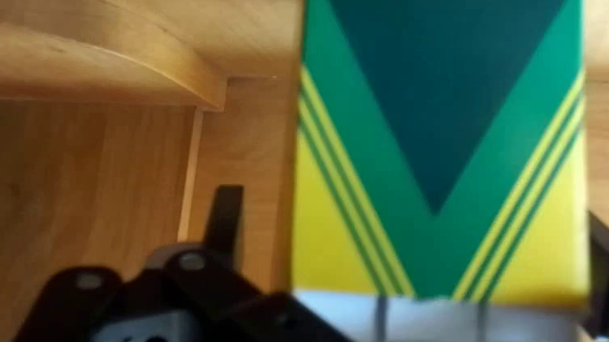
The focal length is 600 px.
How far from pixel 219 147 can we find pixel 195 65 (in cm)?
4.8

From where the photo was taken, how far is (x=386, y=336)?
118 millimetres

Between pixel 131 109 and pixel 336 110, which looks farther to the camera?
pixel 131 109

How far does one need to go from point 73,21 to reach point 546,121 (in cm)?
15.7

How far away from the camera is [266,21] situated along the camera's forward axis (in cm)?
21.3

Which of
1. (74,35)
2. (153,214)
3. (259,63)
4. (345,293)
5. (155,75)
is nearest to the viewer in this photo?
(345,293)

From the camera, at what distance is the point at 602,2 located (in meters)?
0.179

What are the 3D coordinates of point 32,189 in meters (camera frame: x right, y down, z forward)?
(-0.142, 0.010, 0.305)

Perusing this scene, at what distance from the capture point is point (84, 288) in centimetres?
10.6

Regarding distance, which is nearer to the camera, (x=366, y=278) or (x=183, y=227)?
(x=366, y=278)

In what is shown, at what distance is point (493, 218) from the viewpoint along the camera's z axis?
0.121 meters

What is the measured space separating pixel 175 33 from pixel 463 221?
155mm

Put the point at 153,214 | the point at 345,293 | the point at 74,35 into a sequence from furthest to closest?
1. the point at 153,214
2. the point at 74,35
3. the point at 345,293

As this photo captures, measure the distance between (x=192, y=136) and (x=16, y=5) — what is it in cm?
11.1

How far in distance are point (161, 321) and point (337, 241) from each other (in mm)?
37

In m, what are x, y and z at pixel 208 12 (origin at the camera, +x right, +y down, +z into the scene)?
(-0.034, -0.057, 0.209)

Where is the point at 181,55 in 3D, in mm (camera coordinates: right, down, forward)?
(-51, -48, 245)

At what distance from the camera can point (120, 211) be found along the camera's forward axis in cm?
29.2

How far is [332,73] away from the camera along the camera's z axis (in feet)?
0.401

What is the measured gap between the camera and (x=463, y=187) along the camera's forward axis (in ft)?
0.398

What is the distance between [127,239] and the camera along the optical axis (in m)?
0.289

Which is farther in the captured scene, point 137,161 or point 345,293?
point 137,161

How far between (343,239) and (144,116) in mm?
202
